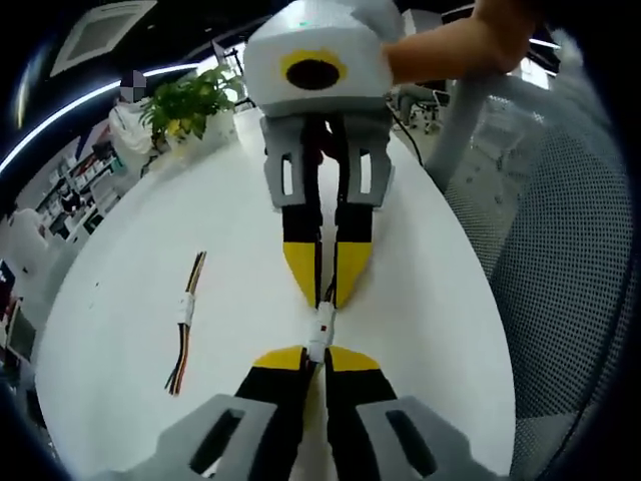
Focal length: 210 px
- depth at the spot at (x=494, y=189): 149.3 cm.
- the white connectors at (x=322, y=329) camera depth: 13.3 cm.
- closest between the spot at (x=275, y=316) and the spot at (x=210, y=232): The spot at (x=275, y=316).
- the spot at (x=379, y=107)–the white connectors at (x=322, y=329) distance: 14.4 cm.
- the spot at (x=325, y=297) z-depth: 15.5 cm.
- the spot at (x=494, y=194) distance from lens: 145.1 cm.
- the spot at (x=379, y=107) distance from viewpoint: 10.1 cm.
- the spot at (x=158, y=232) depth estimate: 29.5 cm.
